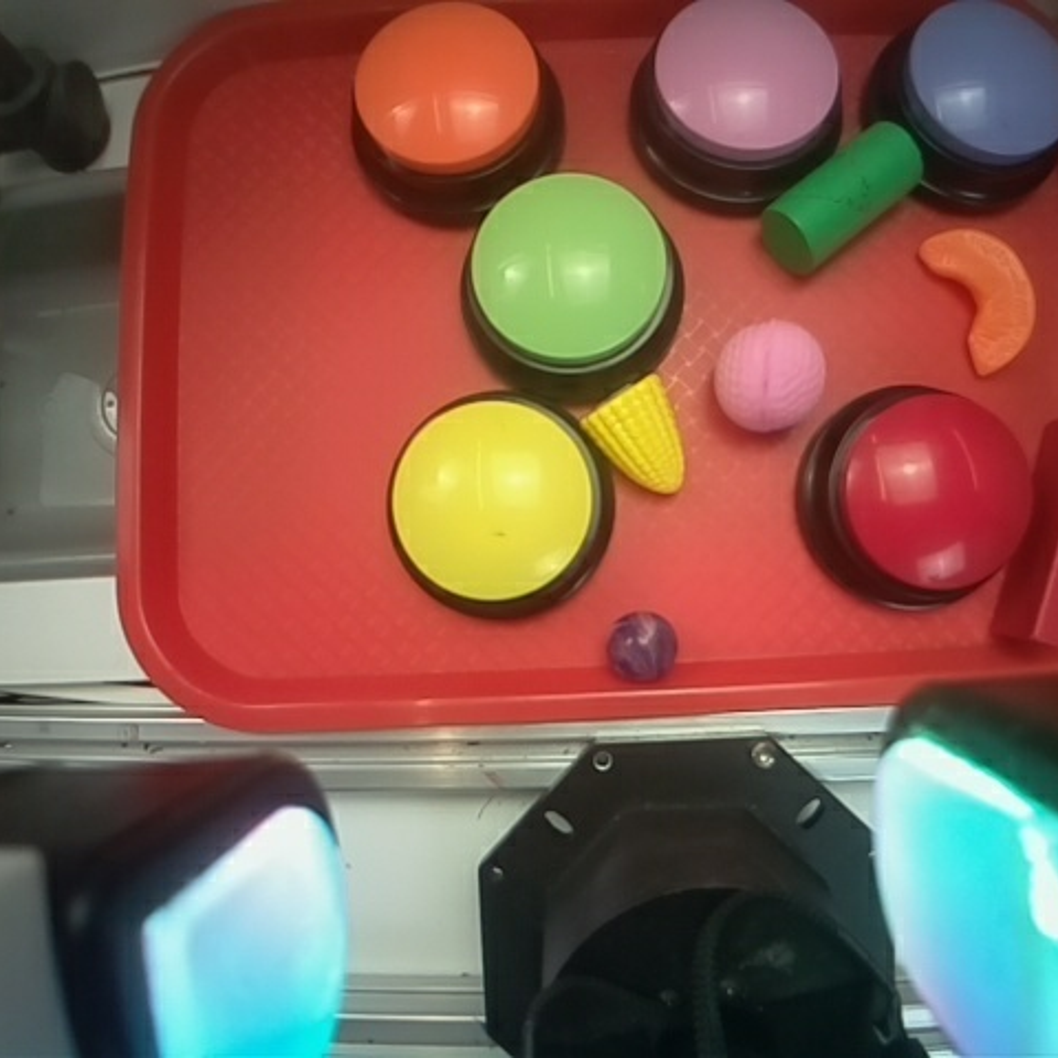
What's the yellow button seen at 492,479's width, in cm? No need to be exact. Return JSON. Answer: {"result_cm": 7}
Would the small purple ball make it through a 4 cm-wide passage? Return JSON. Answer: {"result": true}
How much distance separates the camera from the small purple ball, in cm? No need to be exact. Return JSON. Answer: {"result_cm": 27}
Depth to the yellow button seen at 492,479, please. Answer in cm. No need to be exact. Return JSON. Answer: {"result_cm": 25}
